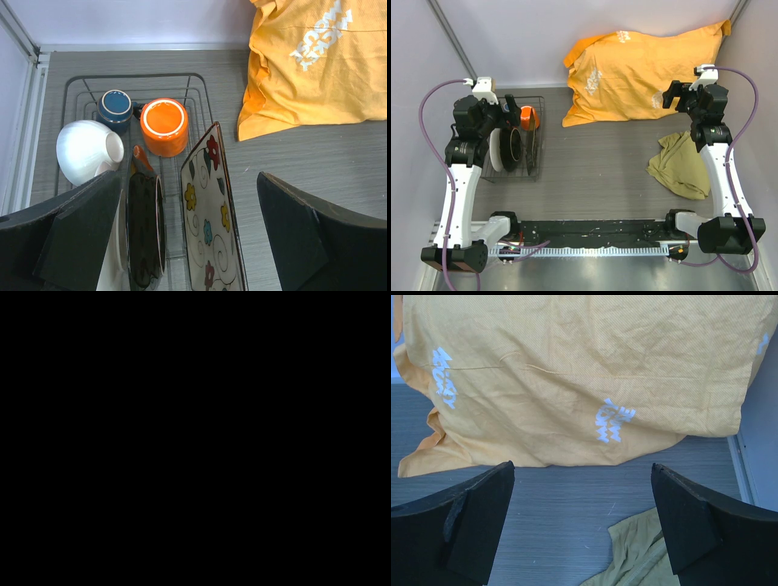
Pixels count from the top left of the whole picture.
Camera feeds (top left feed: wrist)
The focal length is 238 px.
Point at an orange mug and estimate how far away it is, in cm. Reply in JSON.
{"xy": [164, 126], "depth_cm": 40.5}
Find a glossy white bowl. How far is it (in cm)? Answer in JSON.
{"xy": [84, 148], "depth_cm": 36.0}
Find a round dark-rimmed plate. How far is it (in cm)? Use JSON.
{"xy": [144, 230], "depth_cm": 24.8}
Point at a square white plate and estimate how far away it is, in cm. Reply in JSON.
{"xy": [212, 206], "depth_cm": 29.6}
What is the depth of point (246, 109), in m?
0.532
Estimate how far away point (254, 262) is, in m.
0.438
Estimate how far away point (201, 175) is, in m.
0.333
